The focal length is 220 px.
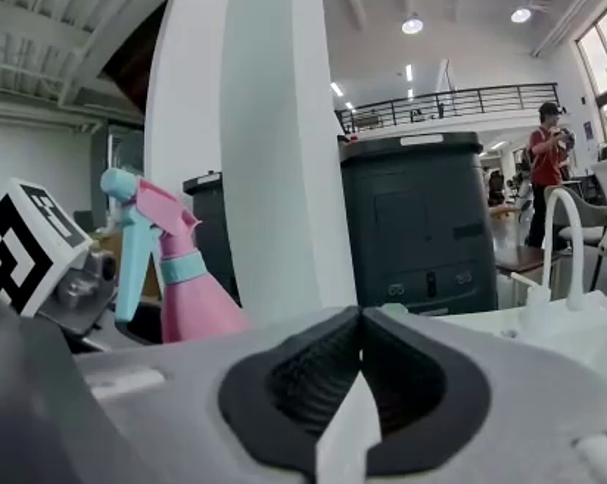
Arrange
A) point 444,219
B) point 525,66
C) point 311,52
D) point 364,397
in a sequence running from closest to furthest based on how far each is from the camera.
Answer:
point 364,397, point 311,52, point 444,219, point 525,66

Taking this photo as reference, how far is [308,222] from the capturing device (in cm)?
42.9

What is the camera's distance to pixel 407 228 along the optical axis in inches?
25.04

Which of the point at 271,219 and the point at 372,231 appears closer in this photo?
the point at 271,219

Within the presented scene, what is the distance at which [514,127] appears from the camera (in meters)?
3.435

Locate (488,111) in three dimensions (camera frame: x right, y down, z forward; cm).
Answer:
(453.1, -318.4, 368.8)

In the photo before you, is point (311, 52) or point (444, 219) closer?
point (311, 52)

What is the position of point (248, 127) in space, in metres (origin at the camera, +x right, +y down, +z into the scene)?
(-0.128, -0.241, 0.446)

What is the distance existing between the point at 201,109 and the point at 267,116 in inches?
46.09

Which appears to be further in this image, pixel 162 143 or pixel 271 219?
pixel 162 143

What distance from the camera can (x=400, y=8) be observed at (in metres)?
3.223

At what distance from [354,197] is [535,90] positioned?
23.740ft

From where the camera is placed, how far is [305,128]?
16.59 inches

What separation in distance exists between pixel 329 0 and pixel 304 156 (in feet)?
20.957

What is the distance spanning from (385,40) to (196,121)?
5.912 m

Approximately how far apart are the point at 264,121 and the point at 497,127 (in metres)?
6.272

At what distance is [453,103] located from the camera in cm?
416.5

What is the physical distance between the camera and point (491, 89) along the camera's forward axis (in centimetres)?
353.6

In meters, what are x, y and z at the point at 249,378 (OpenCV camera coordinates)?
(-0.016, 0.037, 0.059)

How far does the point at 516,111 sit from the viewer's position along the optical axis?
3.314 metres

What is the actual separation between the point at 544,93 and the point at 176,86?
7741 mm

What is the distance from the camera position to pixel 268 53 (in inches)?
15.41

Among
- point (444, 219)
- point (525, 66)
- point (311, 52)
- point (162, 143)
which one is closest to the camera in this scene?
point (311, 52)
